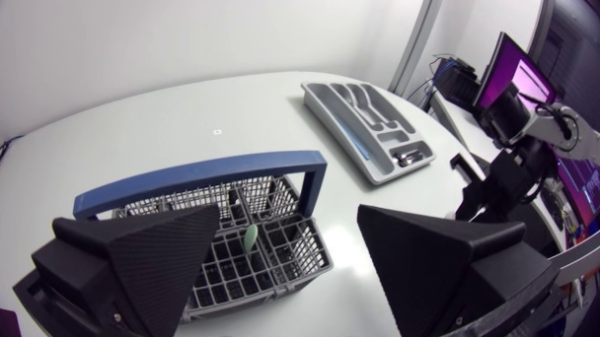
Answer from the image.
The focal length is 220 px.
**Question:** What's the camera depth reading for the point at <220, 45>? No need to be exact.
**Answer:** The point at <220, 45> has a depth from the camera of 23 inches.

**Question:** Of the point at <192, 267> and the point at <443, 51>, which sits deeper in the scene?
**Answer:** Of the point at <192, 267> and the point at <443, 51>, the one farther from the camera is the point at <443, 51>.

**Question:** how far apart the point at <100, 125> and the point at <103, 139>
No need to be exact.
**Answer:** The real-world distance between the point at <100, 125> and the point at <103, 139> is approximately 3 inches.

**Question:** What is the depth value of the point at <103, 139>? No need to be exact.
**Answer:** Seen from the camera, the point at <103, 139> lies at a depth of 15 inches.

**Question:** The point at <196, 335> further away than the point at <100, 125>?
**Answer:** No.

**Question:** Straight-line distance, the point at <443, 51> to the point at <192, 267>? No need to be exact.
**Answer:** The distance separating the point at <443, 51> and the point at <192, 267> is roughly 78 inches.

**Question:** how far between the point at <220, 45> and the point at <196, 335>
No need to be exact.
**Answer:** Measured point to point, the point at <220, 45> and the point at <196, 335> are 28 inches apart.

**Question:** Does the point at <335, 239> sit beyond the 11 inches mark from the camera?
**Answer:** Yes.

